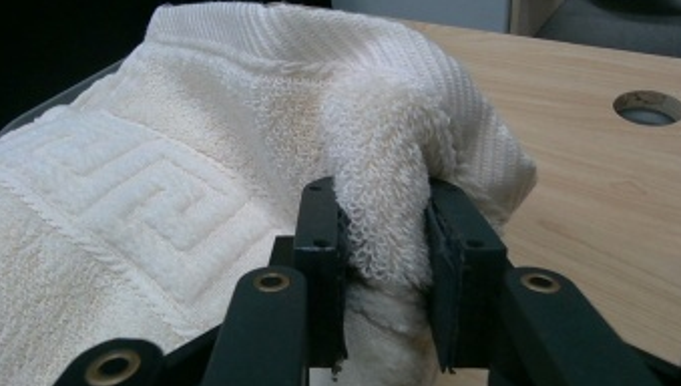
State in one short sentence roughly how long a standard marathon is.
A standard marathon is about 42.2 kilometres long.

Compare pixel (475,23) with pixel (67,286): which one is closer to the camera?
pixel (67,286)

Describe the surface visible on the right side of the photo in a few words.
A light wood-grain tabletop

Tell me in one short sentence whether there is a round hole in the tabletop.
Yes, there is a round hole in the tabletop near the right edge.

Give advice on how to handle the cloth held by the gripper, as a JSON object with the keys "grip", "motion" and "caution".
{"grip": "pinch a thick fold firmly between both jaws", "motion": "lift slowly and smoothly", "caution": "avoid snagging the looped fabric"}

